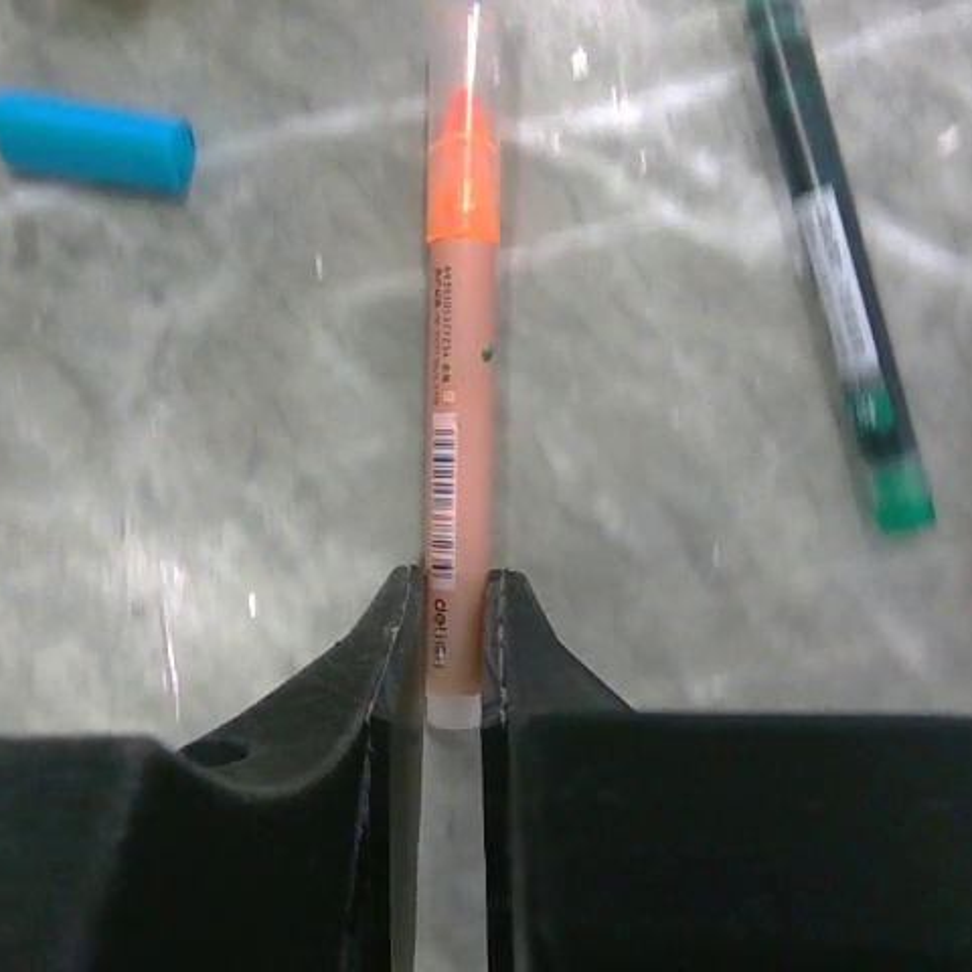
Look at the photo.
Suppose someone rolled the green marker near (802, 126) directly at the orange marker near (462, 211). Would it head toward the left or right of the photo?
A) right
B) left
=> B
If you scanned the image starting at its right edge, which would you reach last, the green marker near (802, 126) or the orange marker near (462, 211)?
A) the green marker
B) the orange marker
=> B
